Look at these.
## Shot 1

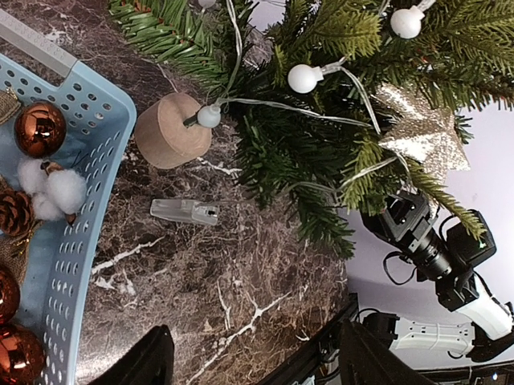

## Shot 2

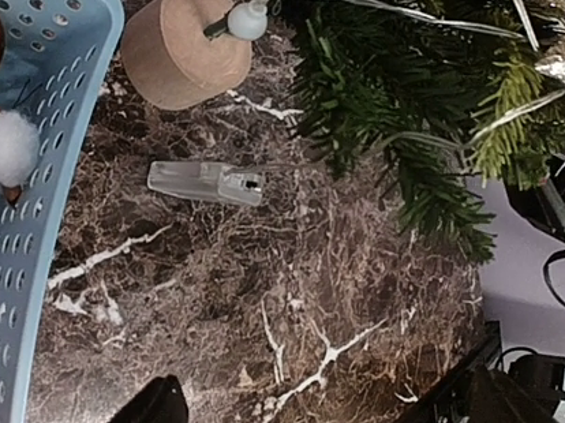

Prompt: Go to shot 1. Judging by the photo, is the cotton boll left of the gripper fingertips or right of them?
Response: left

